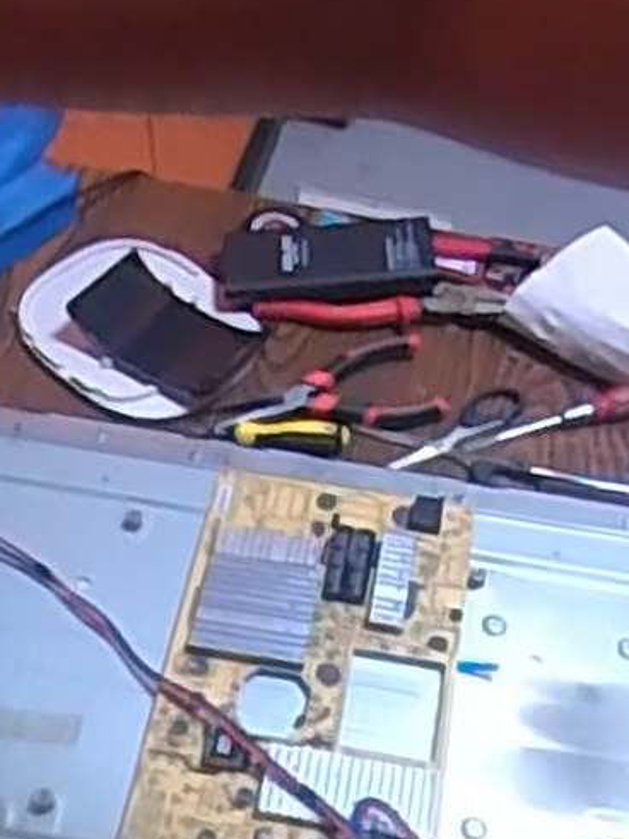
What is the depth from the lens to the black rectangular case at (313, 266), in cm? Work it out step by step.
Edge pixels: (216, 270), (435, 254)
Actual span across the line of sight ≈ 16.4 cm
Span in the image = sqrt((435 - 216)^2 + (270 - 254)^2) = 220 px
Focal length ≈ 1320 px
Distance = focal length * actual span / span in the image = 1320 * 16.4 / 220 = 98.4 cm
